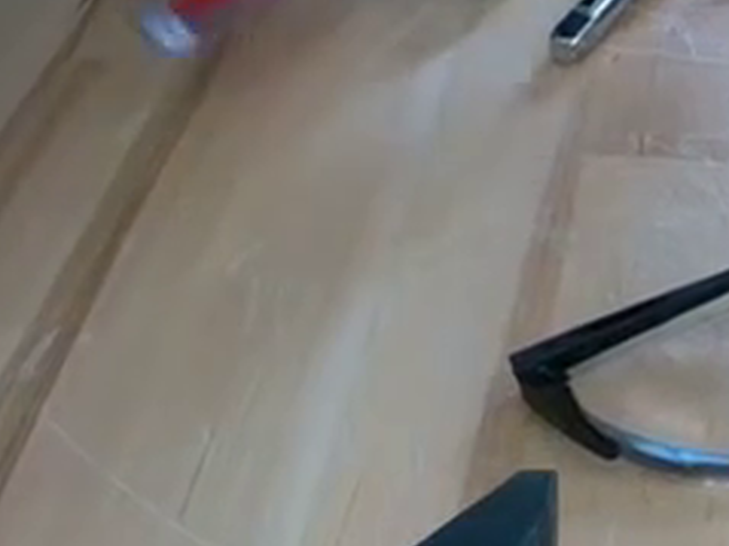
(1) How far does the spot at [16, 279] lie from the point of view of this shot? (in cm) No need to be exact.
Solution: ~28 centimeters
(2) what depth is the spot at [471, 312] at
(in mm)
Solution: ~239 millimeters
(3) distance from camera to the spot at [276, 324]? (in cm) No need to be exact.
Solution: ~25 centimeters
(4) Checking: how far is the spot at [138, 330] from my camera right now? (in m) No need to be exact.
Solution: ~0.26 meters
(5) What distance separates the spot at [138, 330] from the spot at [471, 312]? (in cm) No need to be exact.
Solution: ~8 centimeters
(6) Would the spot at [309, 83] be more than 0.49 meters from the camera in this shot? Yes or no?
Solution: no
